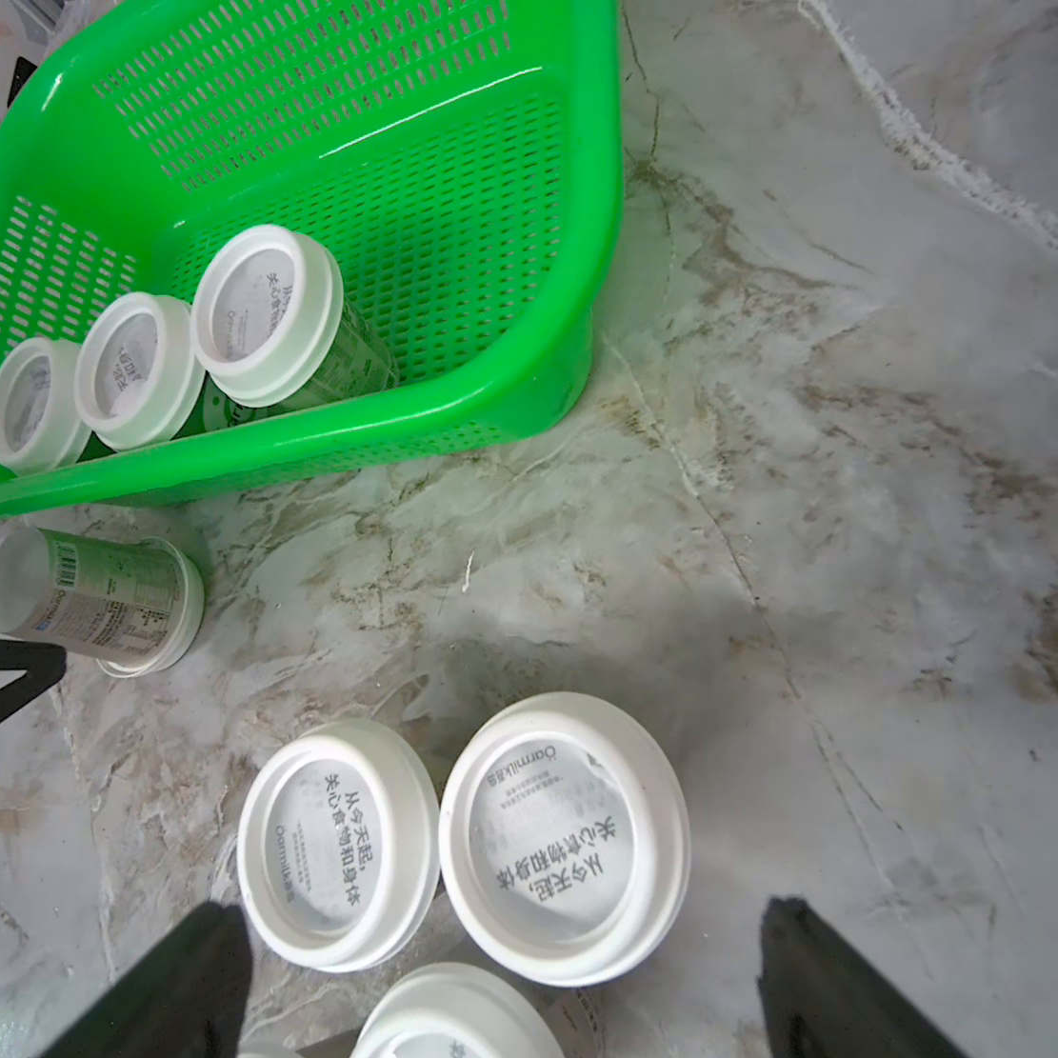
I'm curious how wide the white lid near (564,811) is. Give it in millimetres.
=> Approximately 68 millimetres.
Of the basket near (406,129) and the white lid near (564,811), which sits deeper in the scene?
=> The basket is more distant.
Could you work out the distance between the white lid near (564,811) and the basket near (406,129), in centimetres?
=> Around 36.0 centimetres.
